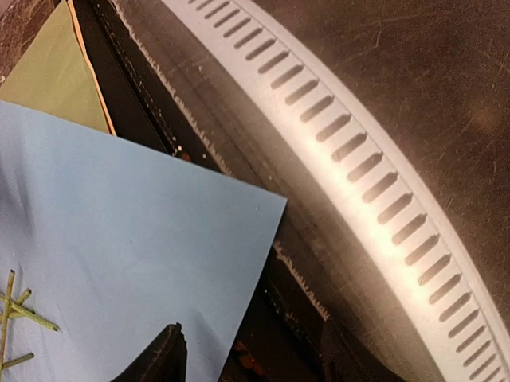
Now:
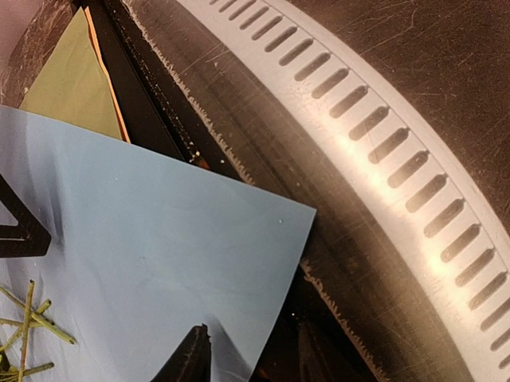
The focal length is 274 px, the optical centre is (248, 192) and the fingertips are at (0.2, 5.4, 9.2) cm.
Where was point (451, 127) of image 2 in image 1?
[403, 134]
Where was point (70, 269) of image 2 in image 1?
[53, 257]
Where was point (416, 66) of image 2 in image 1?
[377, 80]
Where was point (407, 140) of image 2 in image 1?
[365, 143]
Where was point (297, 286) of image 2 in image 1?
[270, 264]
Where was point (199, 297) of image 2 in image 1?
[182, 278]
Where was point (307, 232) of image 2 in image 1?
[279, 218]
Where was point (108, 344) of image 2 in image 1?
[92, 328]
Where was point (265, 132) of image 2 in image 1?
[243, 132]
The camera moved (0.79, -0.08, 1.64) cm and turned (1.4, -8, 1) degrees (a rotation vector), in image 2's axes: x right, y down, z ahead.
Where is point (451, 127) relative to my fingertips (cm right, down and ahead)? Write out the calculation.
Same point in image 1: (403, 134)
Lens distortion: too large to triangulate
Depth: about 7.7 cm
Right of the camera: about 7.2 cm
Down from the camera: about -2.3 cm
From the fingertips = (right, down, depth) - fingertips = (7.2, -2.3, 7.7) - (0.2, 5.4, 9.2) = (7.0, -7.7, -1.5) cm
If I closed now, would that point be between the fingertips? no
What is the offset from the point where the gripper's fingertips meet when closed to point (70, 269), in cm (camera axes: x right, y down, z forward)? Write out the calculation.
Same point in image 1: (53, 257)
Lens distortion: too large to triangulate
Depth: about 15.4 cm
Right of the camera: about -12.1 cm
Down from the camera: about 5.3 cm
From the fingertips = (right, down, depth) - fingertips = (-12.1, 5.3, 15.4) - (0.2, 5.4, 9.2) = (-12.3, -0.1, 6.2) cm
If I closed now, would that point be between the fingertips? no
